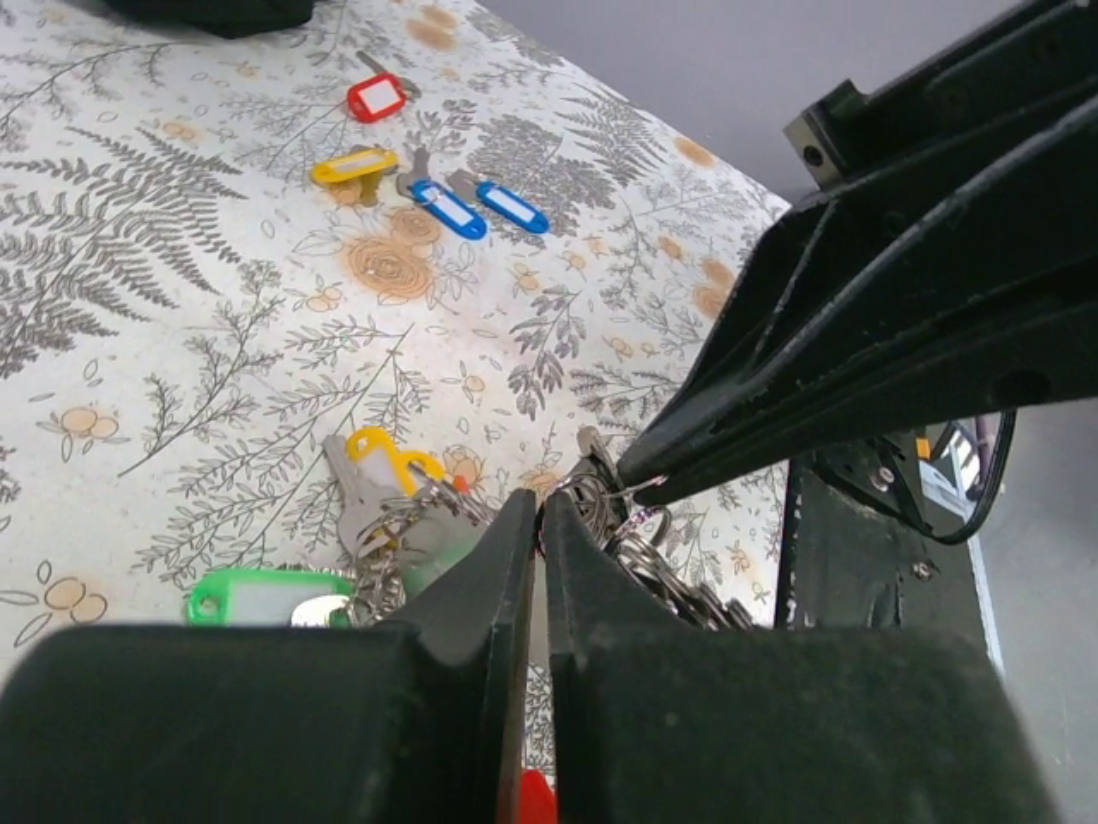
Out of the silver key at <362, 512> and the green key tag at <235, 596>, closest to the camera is the green key tag.
